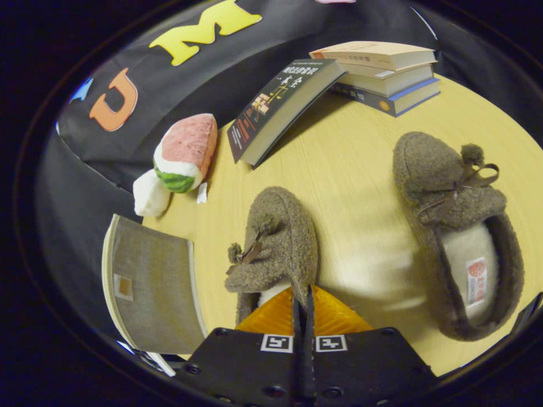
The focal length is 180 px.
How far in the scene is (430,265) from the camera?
0.11 metres

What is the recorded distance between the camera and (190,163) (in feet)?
1.15

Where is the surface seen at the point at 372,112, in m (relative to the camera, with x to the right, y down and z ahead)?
(0.169, -0.191, 0.250)

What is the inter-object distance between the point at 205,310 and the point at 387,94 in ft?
1.63

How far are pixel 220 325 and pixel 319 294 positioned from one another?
204 millimetres

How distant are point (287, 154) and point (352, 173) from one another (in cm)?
13.2

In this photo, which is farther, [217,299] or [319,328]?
[217,299]

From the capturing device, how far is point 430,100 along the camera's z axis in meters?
0.19

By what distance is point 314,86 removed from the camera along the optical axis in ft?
0.76

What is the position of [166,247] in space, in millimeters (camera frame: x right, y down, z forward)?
(-198, 87, 283)

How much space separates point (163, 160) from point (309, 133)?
320 millimetres

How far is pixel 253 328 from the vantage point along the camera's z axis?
78 mm

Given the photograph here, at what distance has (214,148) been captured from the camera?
0.45 meters

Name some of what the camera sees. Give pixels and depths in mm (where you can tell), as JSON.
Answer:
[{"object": "pale wooden table", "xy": [350, 186], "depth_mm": 207}, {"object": "grey fabric box", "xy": [149, 286]}, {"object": "watermelon-slice plush", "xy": [184, 152], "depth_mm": 354}, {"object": "dark book", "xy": [277, 108], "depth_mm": 268}]

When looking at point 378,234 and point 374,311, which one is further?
point 378,234

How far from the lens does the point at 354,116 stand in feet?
0.89

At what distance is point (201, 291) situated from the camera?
262mm

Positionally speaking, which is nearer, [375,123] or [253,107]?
[375,123]
